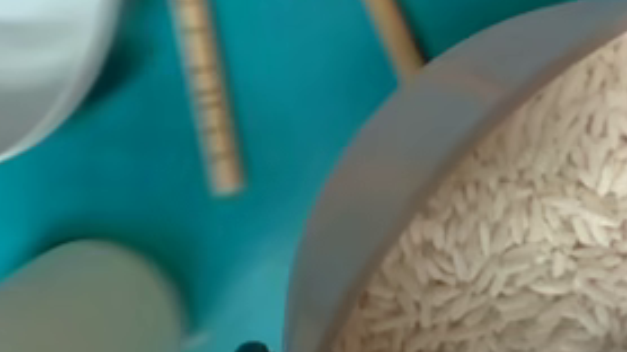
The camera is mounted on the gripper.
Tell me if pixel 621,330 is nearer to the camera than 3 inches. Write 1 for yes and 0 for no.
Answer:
0
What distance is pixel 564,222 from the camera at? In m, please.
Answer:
0.123 metres.
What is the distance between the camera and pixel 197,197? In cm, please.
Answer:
23.0 centimetres.
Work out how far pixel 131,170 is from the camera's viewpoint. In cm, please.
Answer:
23.1 centimetres.
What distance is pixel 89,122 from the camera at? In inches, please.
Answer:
9.0 inches.
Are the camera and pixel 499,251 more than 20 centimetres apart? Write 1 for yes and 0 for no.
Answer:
0
